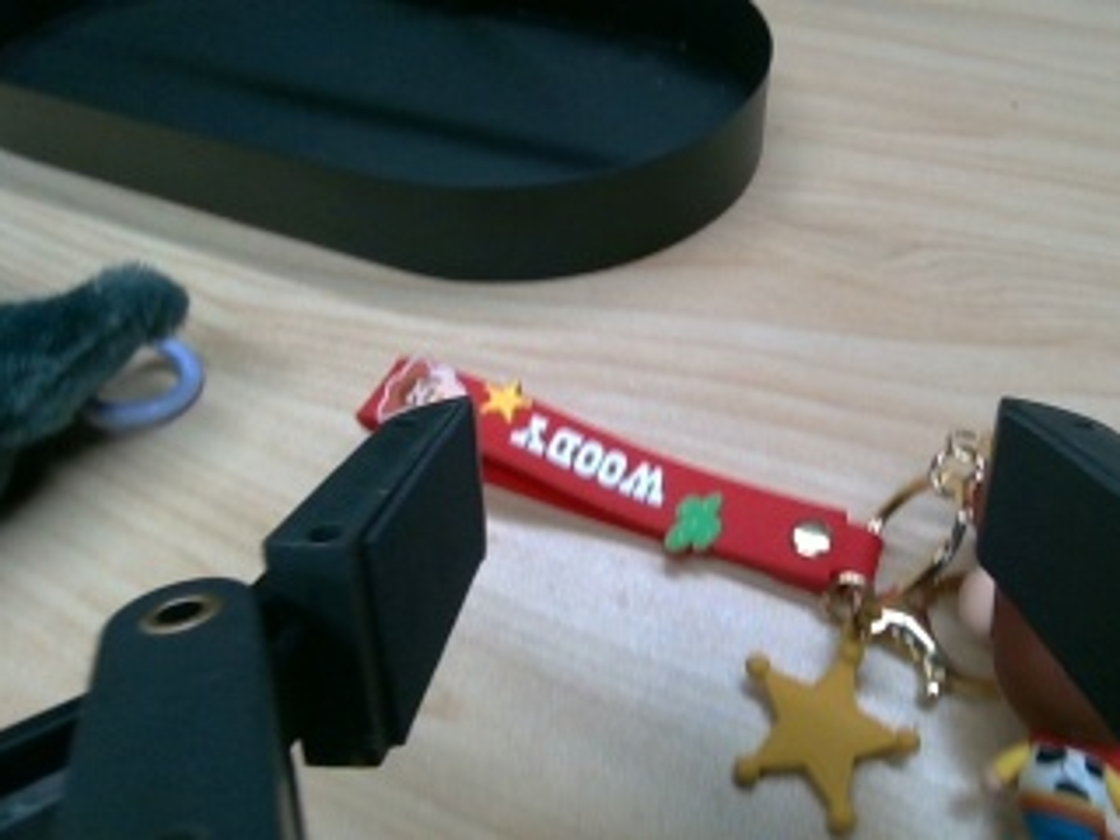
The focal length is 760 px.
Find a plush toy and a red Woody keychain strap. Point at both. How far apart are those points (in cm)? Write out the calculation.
Plush toy: at (26, 358), depth: about 14.2 cm
Red Woody keychain strap: at (554, 460), depth: about 15.3 cm
Difference across the image: about 10.0 cm
Depth difference = 15.3 - 14.2 = 1.1 cm
Straight-line distance = sqrt(difference across the image^2 + depth difference^2) = sqrt(10.0^2 + 1.1^2) = 10.1 cm
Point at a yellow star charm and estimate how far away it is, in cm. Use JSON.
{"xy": [824, 736], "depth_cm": 12.5}
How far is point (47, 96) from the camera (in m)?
0.211
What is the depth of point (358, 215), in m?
0.195
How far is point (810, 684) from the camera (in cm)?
13.2
